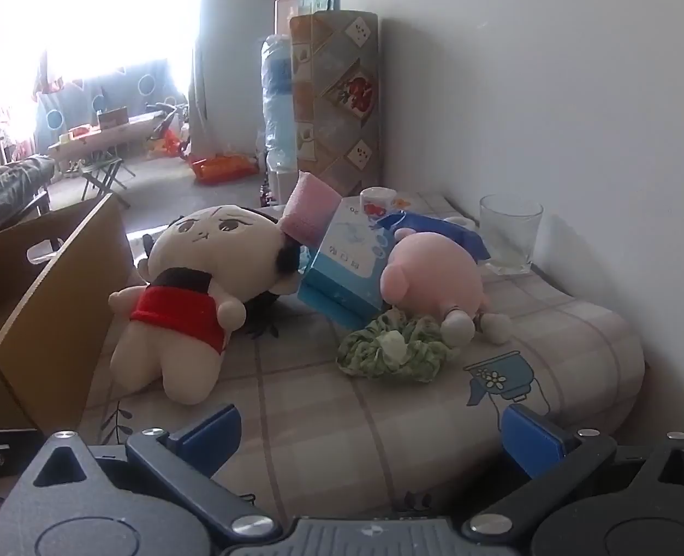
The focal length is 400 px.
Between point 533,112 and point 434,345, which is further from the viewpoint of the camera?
point 533,112

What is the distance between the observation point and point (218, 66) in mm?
2272

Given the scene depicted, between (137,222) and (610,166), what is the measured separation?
6.758ft

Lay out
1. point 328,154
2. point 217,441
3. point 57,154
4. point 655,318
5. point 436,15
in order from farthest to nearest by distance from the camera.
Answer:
point 57,154 → point 328,154 → point 436,15 → point 655,318 → point 217,441

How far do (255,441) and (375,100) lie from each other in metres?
0.820

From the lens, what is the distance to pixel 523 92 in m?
0.431

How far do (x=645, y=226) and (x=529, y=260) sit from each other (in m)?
0.157

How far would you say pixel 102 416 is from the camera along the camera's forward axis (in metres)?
0.285

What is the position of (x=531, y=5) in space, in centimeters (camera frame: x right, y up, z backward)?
(21.4, 33.1, -36.9)

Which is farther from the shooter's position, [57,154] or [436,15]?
[57,154]

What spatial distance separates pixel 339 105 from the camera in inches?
32.68

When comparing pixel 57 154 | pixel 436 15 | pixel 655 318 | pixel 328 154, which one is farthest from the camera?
pixel 57 154

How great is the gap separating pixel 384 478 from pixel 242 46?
2.631 metres

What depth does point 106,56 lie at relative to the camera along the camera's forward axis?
284.5 centimetres

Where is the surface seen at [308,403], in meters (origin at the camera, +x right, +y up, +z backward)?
(-0.025, -0.089, -0.283)

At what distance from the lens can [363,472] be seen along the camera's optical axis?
231 millimetres

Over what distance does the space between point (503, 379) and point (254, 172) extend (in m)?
2.357

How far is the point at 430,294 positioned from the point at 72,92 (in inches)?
162.67

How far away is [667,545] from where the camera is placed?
37mm

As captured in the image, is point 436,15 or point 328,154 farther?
point 328,154

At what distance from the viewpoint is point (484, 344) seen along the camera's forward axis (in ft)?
1.016

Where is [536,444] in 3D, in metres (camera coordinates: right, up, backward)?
(0.051, -0.043, -0.092)

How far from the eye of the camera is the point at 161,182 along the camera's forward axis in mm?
2500
